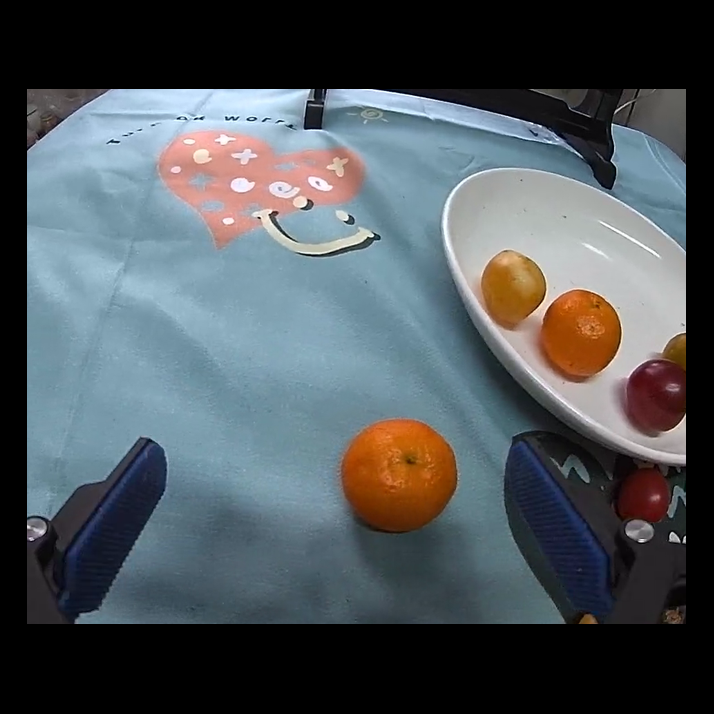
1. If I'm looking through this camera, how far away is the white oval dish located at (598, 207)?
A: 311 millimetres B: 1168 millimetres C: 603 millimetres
A: 311 millimetres
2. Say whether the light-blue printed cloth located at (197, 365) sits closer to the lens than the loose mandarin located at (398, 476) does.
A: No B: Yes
A: No
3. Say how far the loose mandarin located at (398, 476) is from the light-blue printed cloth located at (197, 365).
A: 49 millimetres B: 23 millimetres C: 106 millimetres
C: 106 millimetres
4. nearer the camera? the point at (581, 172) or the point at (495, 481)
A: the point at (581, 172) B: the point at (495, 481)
B: the point at (495, 481)
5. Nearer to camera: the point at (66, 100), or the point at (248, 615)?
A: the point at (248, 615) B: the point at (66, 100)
A: the point at (248, 615)
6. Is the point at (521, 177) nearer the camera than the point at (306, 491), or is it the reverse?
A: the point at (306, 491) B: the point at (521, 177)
A: the point at (306, 491)
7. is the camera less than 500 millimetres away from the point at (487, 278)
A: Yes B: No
A: Yes
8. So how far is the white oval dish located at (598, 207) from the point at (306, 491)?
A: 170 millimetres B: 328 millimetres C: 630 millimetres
B: 328 millimetres
